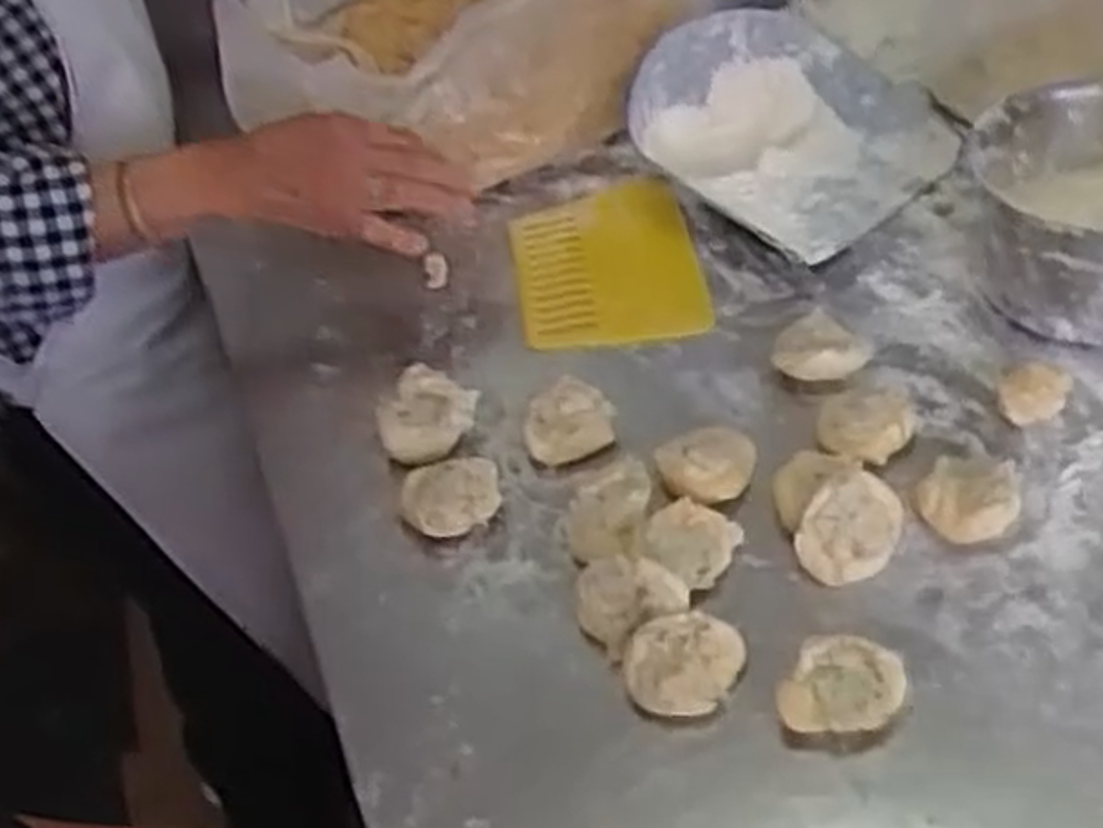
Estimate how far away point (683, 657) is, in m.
0.60
